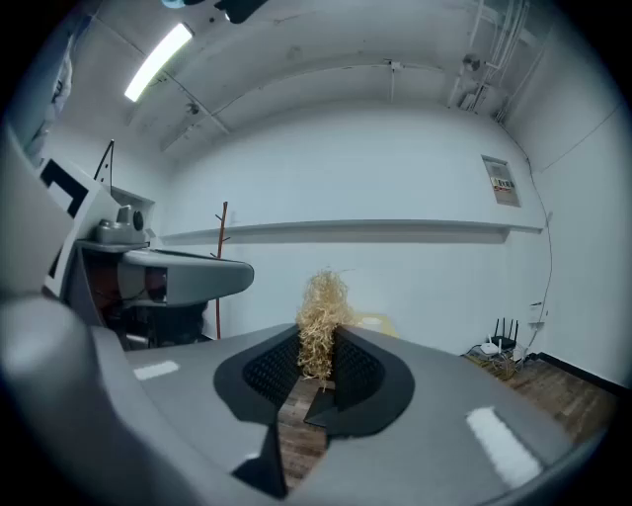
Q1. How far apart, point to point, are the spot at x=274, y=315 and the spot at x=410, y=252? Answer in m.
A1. 1.372 m.

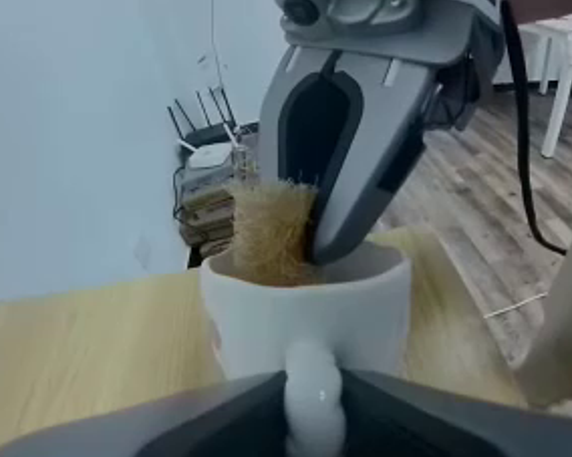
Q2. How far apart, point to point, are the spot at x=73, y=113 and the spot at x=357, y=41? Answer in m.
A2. 0.825 m.

